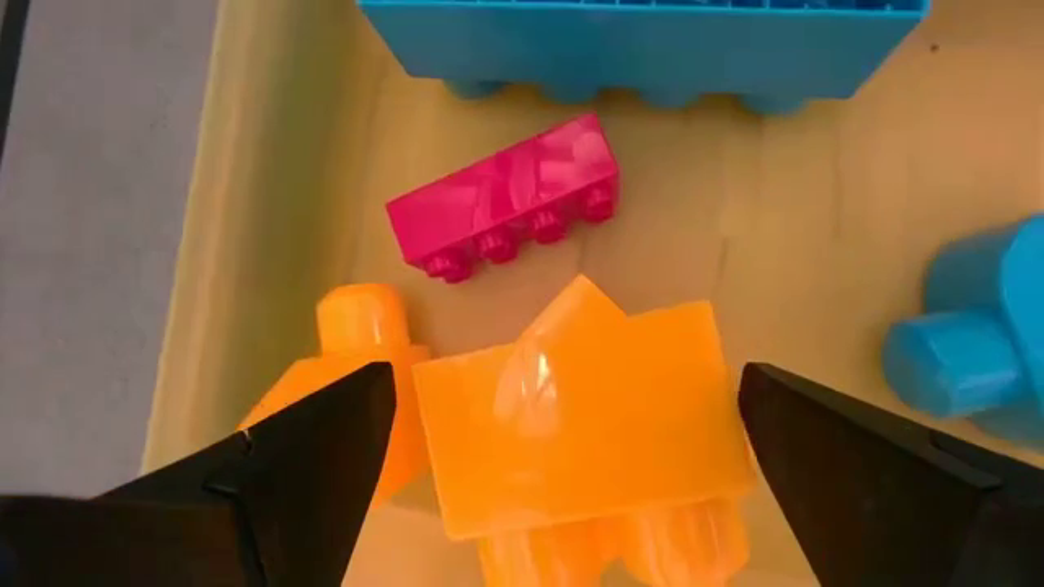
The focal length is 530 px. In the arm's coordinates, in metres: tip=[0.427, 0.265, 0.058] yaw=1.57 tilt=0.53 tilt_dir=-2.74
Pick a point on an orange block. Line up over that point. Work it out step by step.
Orange block: at (570, 406)
Going straight down, the gripper lands at: (574, 390)
Gap right in the image: about -0.001 m
Gap up in the image: about -0.003 m
Image right, in the arm's axes = (cos(yaw), sin(yaw)) = (cos(1.57), sin(1.57)) = (0.001, 1.000)
Image up, in the arm's axes = (-sin(yaw), cos(yaw)) = (-1.000, 0.001)
Move = gap right * image right + gap up * image up = -0.001 * (0.001, 1.000) + (-0.003) * (-1.000, 0.001) = (0.003, -0.001) m
Goal = tip + move = (0.427, 0.265) + (0.003, -0.001) = (0.430, 0.264) m
Distance to move = sqrt(0.003^2 + (-0.001)^2) = 0.003 m
Already lined up (within 0.02 m)? 0.003 < 0.02, so yes
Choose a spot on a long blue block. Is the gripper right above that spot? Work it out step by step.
Long blue block: at (635, 39)
Going straight down, the gripper lands at: (574, 390)
Gap right in the image: about 0.015 m
Gap up in the image: about 0.083 m
Image right, in the arm's axes = (cos(yaw), sin(yaw)) = (cos(1.57), sin(1.57)) = (0.001, 1.000)
Image up, in the arm's axes = (-sin(yaw), cos(yaw)) = (-1.000, 0.001)
Move = gap right * image right + gap up * image up = 0.015 * (0.001, 1.000) + 0.083 * (-1.000, 0.001) = (-0.083, 0.015) m
Goal = tip + move = (0.427, 0.265) + (-0.083, 0.015) = (0.344, 0.280) m
Distance to move = sqrt((-0.083)^2 + 0.015^2) = 0.084 m
Lined up (within 0.02 m)? 0.084 >= 0.02, so no
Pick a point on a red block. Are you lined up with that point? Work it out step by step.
Red block: at (508, 194)
Going straight down, the gripper lands at: (574, 390)
Gap right in the image: about -0.021 m
Gap up in the image: about 0.051 m
Image right, in the arm's axes = (cos(yaw), sin(yaw)) = (cos(1.57), sin(1.57)) = (0.001, 1.000)
Image up, in the arm's axes = (-sin(yaw), cos(yaw)) = (-1.000, 0.001)
Move = gap right * image right + gap up * image up = -0.021 * (0.001, 1.000) + 0.051 * (-1.000, 0.001) = (-0.051, -0.021) m
Goal = tip + move = (0.427, 0.265) + (-0.051, -0.021) = (0.376, 0.244) m
Distance to move = sqrt((-0.051)^2 + (-0.021)^2) = 0.055 m
Lined up (within 0.02 m)? 0.055 >= 0.02, so no
